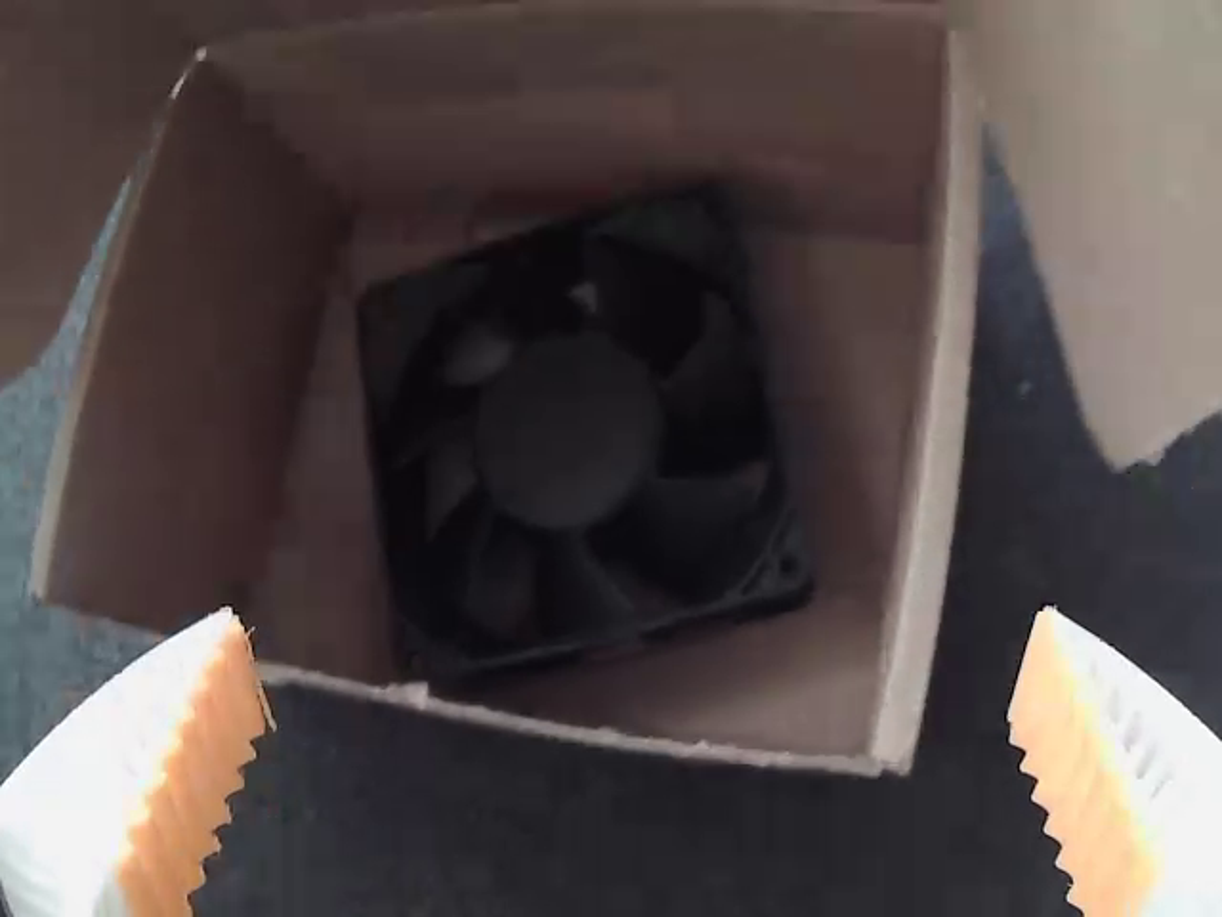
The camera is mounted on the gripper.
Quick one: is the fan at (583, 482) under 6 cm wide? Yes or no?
No.
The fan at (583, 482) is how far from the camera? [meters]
0.244 m.
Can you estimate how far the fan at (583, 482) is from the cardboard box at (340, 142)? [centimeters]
11.7 cm.
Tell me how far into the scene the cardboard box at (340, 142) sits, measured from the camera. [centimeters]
26.5 cm.
